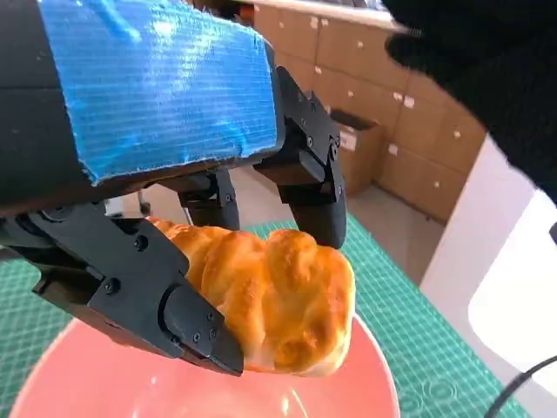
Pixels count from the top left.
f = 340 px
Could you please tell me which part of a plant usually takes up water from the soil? The roots
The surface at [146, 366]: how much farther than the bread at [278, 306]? approximately 11.0 cm
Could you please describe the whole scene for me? A black robotic gripper with blue tape on it is holding a golden-brown, bread-like item above a pink round dish. The dish sits on a green gridded mat. Brown cardboard boxes are stacked in the background, and there is a white surface on the right.
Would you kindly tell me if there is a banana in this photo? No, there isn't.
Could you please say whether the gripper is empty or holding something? Holding something
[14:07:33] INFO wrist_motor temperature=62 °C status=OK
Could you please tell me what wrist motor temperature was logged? 62 °C
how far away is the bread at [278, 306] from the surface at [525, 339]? approximately 106.0 cm
